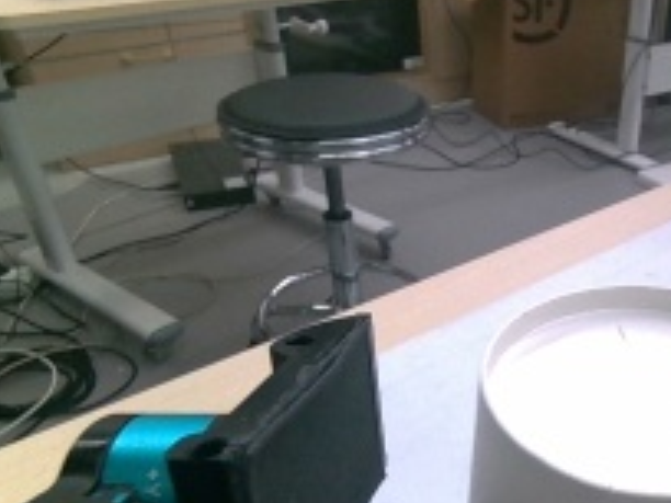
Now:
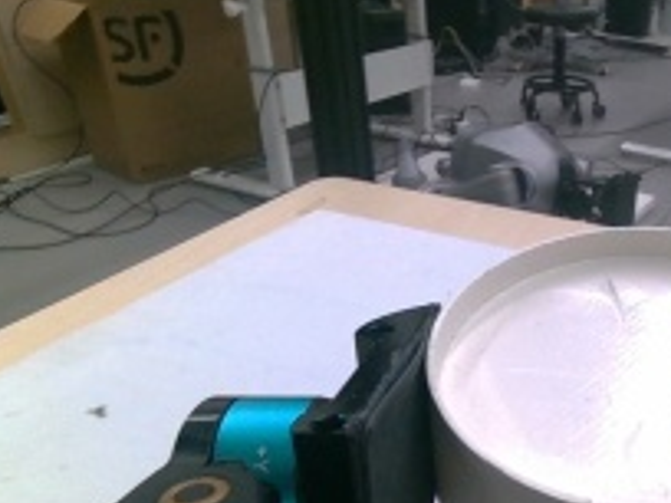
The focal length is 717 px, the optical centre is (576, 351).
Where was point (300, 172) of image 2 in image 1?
[644, 137]
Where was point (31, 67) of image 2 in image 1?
[448, 20]
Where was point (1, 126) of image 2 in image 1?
[415, 67]
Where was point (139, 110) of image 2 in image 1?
[522, 64]
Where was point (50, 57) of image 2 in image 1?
[464, 13]
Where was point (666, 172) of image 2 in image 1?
out of view
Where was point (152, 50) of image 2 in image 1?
[544, 14]
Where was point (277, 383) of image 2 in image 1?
out of view
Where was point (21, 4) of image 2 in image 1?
out of view
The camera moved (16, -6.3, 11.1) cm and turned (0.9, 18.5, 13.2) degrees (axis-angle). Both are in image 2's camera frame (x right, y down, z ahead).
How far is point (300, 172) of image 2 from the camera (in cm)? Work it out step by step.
Same point in image 1: (644, 137)
Lens distortion: small
With the camera's turn undone = (644, 137) rotated by (-0.9, -18.5, -13.2) degrees = (360, 159)
Parallax in x = 360 - 300 = 60 px
Pixels from centre = 360 - 576 = -216 px
Depth = (focal length * move right - pixels from centre * move ahead) / parallax = (717 * 16 - (-216) * 11.1) / 60 = (11472 - (-2397.6)) / 60 = 13869.6 / 60 = 231.2 cm
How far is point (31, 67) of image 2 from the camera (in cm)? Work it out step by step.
Same point in image 1: (448, 20)
Lens distortion: too large to triangulate
Depth: about 221.9 cm
